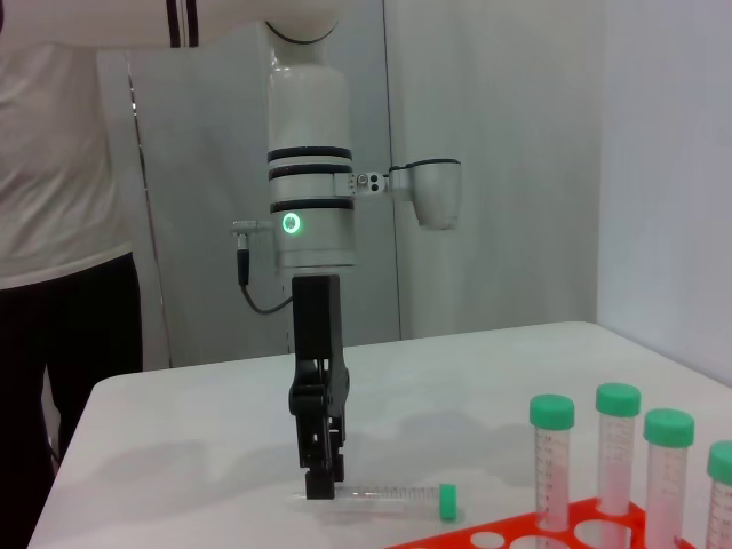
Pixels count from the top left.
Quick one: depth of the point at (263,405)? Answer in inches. Approximately 27 inches.
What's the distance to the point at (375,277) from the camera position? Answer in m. I'd estimate 2.07 meters.
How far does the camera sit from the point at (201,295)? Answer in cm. Around 211 centimeters.
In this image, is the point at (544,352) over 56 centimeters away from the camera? yes
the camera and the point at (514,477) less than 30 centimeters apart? no
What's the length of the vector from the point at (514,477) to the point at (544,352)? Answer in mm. It comes to 309 millimeters.
